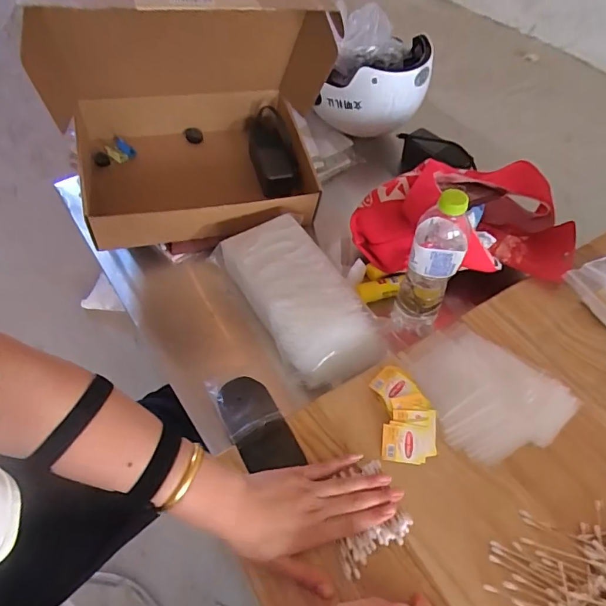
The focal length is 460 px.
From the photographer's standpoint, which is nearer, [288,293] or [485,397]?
[485,397]

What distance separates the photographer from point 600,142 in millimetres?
1767

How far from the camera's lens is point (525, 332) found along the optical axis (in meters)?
0.610

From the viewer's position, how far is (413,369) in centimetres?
56.3

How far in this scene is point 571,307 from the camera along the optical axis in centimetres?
63.3

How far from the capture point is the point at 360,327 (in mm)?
607

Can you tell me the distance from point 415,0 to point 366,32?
1802mm

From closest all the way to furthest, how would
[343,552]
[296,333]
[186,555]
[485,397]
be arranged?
[343,552] < [485,397] < [296,333] < [186,555]

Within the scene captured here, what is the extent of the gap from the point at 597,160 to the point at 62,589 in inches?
83.18

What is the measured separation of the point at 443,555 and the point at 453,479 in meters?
0.076

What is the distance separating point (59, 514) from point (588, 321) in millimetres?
732

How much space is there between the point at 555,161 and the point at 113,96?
173.4 centimetres

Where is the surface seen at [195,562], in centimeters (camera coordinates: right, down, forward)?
(-20.6, 50.0, 88.0)

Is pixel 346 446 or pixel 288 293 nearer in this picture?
pixel 346 446

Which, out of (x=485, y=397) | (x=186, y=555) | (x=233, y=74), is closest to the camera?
(x=485, y=397)

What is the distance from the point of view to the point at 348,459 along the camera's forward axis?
0.491 metres

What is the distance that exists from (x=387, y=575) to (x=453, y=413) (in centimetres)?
18.1

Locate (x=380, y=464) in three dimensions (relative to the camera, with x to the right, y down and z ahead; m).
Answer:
(0.085, 0.177, 0.502)

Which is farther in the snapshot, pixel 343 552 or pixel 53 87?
pixel 53 87

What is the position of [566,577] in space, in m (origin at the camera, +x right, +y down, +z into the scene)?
(0.254, 0.264, 0.439)

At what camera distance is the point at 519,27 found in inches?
82.04

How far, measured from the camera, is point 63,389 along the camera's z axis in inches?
13.76

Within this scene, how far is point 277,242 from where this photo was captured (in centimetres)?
67.5
